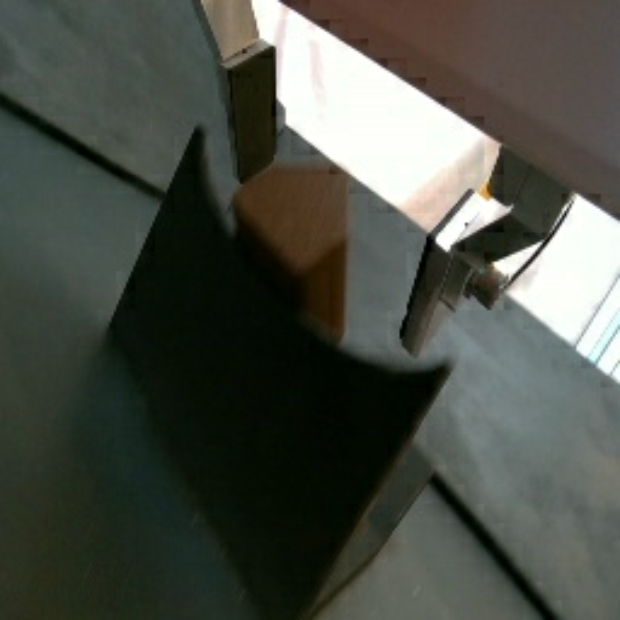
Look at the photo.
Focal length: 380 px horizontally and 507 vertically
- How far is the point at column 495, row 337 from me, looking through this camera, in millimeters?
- Its depth is about 377 mm.
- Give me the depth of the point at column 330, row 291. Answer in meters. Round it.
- Close to 0.13 m.
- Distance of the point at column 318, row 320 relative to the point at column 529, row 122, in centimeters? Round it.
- I'd say 7 cm.
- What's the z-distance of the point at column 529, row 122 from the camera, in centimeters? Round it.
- Roughly 7 cm from the viewpoint.
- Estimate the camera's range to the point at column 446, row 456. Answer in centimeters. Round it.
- It's roughly 31 cm from the lens.
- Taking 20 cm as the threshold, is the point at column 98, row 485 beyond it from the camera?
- nope
